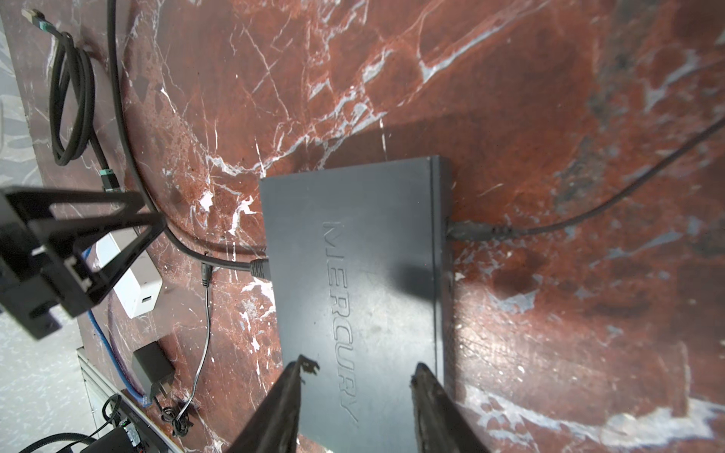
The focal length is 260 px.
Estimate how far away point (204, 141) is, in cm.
20.9
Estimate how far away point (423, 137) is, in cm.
12.2
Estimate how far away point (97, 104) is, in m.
0.301
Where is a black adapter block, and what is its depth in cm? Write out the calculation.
Location: (152, 369)
Edges: (142, 347), (161, 385)
Apparent size = sqrt((161 - 142)**2 + (385 - 347)**2) = 42 px
Physical size ~ 5.1 cm
Distance from the camera = focal length * physical size / apparent size = 260 * 5.1 / 42 = 31.6 cm
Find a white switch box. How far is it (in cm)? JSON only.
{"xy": [137, 288], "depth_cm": 27.9}
